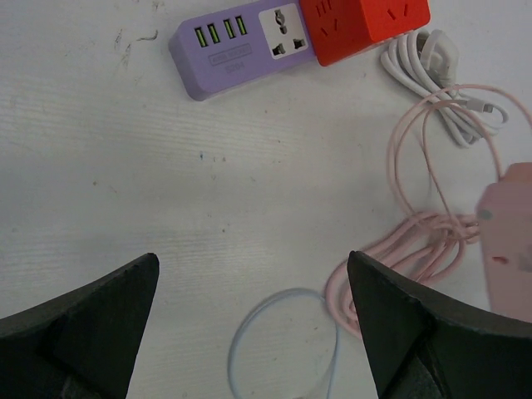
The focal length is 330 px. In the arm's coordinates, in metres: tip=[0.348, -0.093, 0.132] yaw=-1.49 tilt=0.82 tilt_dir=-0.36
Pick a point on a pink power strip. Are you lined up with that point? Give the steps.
Pink power strip: at (504, 205)
Spot straight below the gripper: (194, 216)
Offset right in the picture ≈ 0.164 m
Offset up in the picture ≈ 0.017 m
Picture right, in the arm's axes = (cos(yaw), sin(yaw)) = (cos(-1.49), sin(-1.49)) = (0.081, -0.997)
Picture up, in the arm's axes = (-sin(yaw), cos(yaw)) = (0.997, 0.081)
Move = offset right * picture right + offset up * picture up = 0.164 * (0.081, -0.997) + 0.017 * (0.997, 0.081) = (0.030, -0.162) m
Goal = tip + move = (0.348, -0.093) + (0.030, -0.162) = (0.378, -0.255) m
Distance to move = sqrt(0.030^2 + (-0.162)^2) = 0.165 m
Lined up (within 0.02 m)? 0.165 >= 0.02, so no
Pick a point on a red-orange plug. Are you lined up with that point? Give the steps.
Red-orange plug: at (344, 27)
Spot straight below the gripper: (194, 216)
Offset right in the picture ≈ 0.086 m
Offset up in the picture ≈ 0.132 m
Picture right, in the arm's axes = (cos(yaw), sin(yaw)) = (cos(-1.49), sin(-1.49)) = (0.081, -0.997)
Picture up, in the arm's axes = (-sin(yaw), cos(yaw)) = (0.997, 0.081)
Move = offset right * picture right + offset up * picture up = 0.086 * (0.081, -0.997) + 0.132 * (0.997, 0.081) = (0.139, -0.075) m
Goal = tip + move = (0.348, -0.093) + (0.139, -0.075) = (0.487, -0.168) m
Distance to move = sqrt(0.139^2 + (-0.075)^2) = 0.158 m
Lined up (within 0.02 m)? 0.158 >= 0.02, so no
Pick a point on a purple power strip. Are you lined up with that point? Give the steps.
Purple power strip: at (214, 62)
Spot straight below the gripper: (194, 216)
Offset right in the picture ≈ 0.009 m
Offset up in the picture ≈ 0.110 m
Picture right, in the arm's axes = (cos(yaw), sin(yaw)) = (cos(-1.49), sin(-1.49)) = (0.081, -0.997)
Picture up, in the arm's axes = (-sin(yaw), cos(yaw)) = (0.997, 0.081)
Move = offset right * picture right + offset up * picture up = 0.009 * (0.081, -0.997) + 0.110 * (0.997, 0.081) = (0.110, 0.000) m
Goal = tip + move = (0.348, -0.093) + (0.110, 0.000) = (0.458, -0.093) m
Distance to move = sqrt(0.110^2 + 0.000^2) = 0.110 m
Lined up (within 0.02 m)? 0.110 >= 0.02, so no
